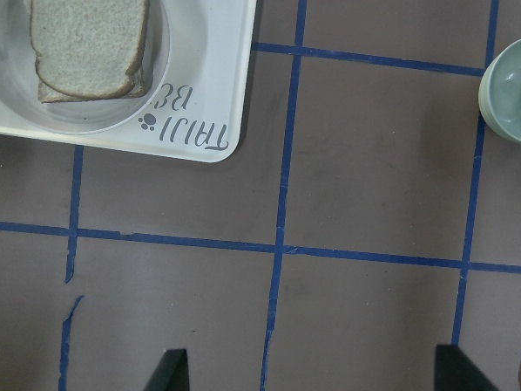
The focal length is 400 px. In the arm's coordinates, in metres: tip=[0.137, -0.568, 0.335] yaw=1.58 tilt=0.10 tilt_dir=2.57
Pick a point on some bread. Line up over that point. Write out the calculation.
Bread: at (88, 43)
Going straight down, the gripper lands at: (274, 254)
Offset right in the image ≈ -0.188 m
Offset up in the image ≈ 0.228 m
Image right, in the arm's axes = (cos(yaw), sin(yaw)) = (cos(1.58), sin(1.58)) = (-0.009, 1.000)
Image up, in the arm's axes = (-sin(yaw), cos(yaw)) = (-1.000, -0.009)
Move = offset right · image right + offset up · image up = -0.188 · (-0.009, 1.000) + 0.228 · (-1.000, -0.009) = (-0.226, -0.190) m
New position = tip + move = (0.137, -0.568) + (-0.226, -0.190) = (-0.089, -0.758) m
Distance to move = √((-0.226)² + (-0.190)²) = 0.295 m
Lined up before the move (within 0.02 m)? 0.295 ≥ 0.02, so no
